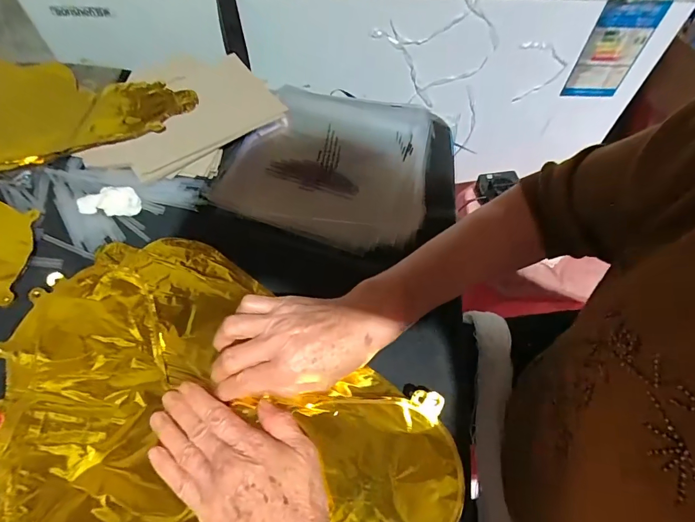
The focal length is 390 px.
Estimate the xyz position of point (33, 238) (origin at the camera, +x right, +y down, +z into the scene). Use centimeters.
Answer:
(-35.0, -2.5, 43.9)

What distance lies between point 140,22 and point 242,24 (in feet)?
0.540

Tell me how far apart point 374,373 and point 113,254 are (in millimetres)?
307

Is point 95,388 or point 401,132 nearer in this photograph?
point 95,388

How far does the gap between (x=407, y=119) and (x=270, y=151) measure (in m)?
0.188

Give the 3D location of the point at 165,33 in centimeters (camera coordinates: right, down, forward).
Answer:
(-30.1, -37.6, 65.1)

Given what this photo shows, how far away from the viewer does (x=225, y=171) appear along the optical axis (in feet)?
1.614

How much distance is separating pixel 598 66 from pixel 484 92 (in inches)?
7.32

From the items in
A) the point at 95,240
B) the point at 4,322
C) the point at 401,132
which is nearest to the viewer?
the point at 4,322

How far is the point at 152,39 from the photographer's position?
0.658 m

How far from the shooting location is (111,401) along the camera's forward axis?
356mm

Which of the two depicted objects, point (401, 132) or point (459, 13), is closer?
point (401, 132)

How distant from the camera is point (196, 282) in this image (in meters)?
0.418

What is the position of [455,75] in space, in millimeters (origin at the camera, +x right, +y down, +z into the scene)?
(189, -325, 689)

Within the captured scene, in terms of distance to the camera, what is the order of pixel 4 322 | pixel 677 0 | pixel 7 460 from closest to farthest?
1. pixel 7 460
2. pixel 4 322
3. pixel 677 0

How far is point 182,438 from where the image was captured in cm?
32.9

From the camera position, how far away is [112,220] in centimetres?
45.6

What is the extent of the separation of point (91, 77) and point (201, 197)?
316 millimetres

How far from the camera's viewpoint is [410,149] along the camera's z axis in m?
0.504

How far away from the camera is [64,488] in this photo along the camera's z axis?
12.52 inches

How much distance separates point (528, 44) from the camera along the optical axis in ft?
2.108

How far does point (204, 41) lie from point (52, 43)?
0.256m

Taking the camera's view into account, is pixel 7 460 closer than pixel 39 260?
Yes
